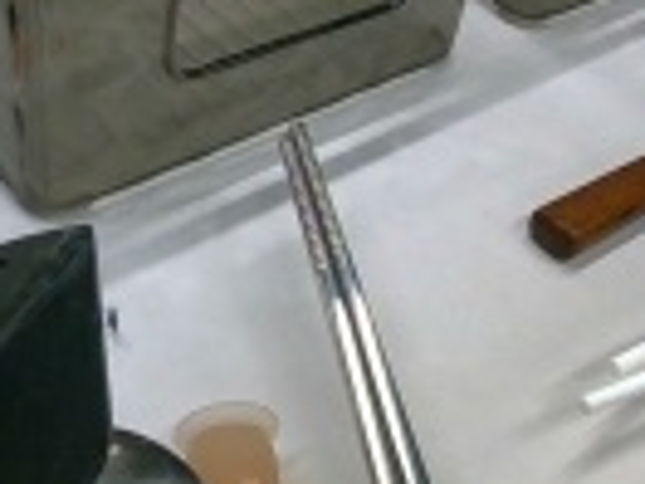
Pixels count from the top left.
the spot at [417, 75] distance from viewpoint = 13.2 inches
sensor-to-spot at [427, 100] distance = 12.8 inches
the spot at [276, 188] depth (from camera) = 11.3 inches
